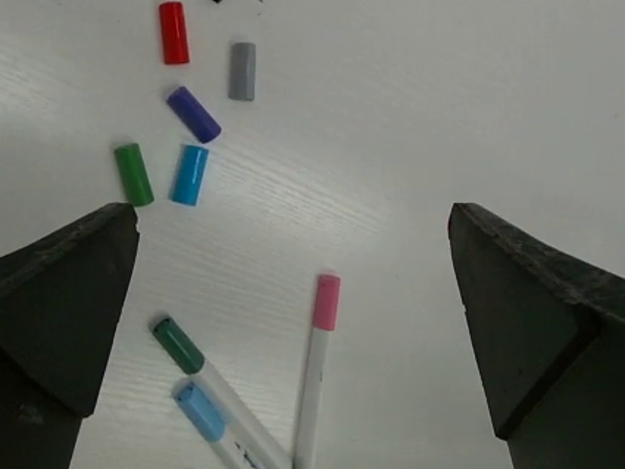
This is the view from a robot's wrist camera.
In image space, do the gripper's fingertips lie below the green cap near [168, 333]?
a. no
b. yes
a.
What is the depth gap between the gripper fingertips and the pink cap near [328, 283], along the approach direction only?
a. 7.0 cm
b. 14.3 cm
a.
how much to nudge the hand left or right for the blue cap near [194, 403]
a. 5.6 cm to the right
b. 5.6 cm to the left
b.
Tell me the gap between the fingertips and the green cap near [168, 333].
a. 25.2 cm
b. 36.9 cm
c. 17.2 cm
c.
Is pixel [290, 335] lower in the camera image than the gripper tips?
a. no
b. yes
b.
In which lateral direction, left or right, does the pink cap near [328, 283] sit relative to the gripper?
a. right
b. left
a.
